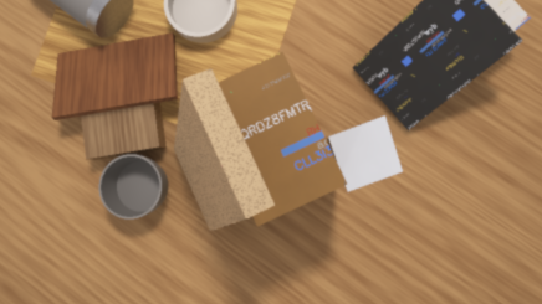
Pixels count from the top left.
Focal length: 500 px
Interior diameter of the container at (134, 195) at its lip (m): 0.067
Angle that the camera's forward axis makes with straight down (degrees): 5
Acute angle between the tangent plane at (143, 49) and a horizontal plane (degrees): 21
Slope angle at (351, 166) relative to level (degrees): 22
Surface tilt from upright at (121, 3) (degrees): 0
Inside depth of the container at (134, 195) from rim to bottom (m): 0.038
